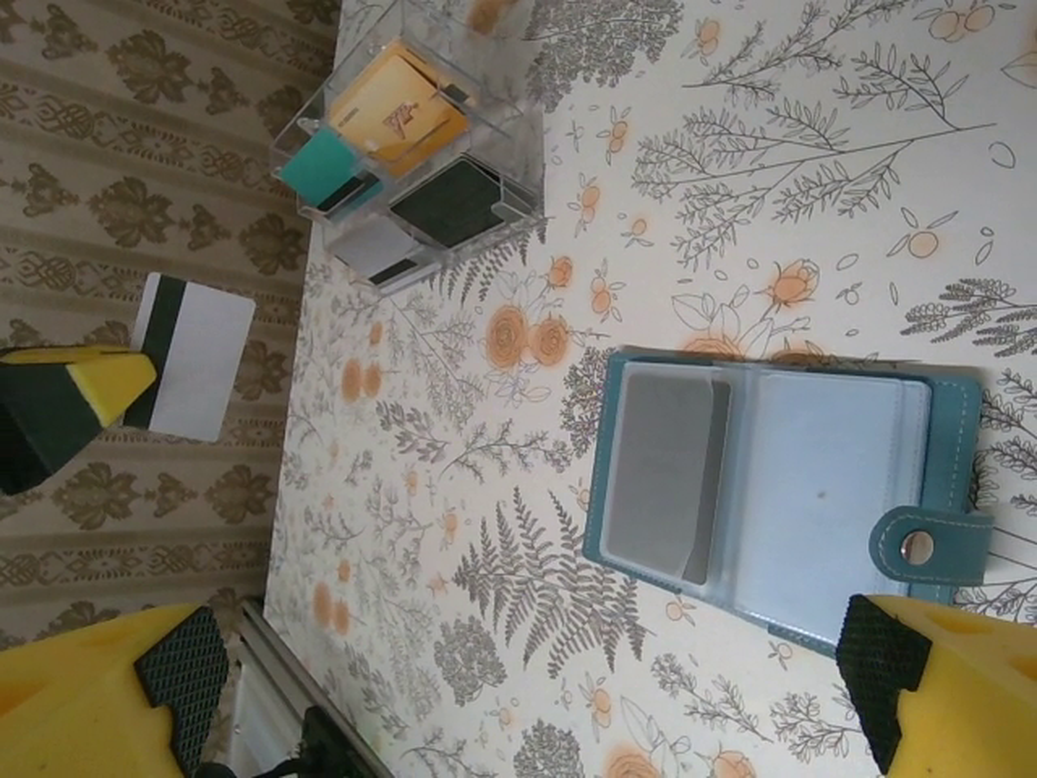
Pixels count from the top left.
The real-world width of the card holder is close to 103mm.
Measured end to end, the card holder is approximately 163mm.
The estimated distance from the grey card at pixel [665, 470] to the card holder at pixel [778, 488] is 53mm.
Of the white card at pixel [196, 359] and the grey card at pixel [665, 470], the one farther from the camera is the white card.
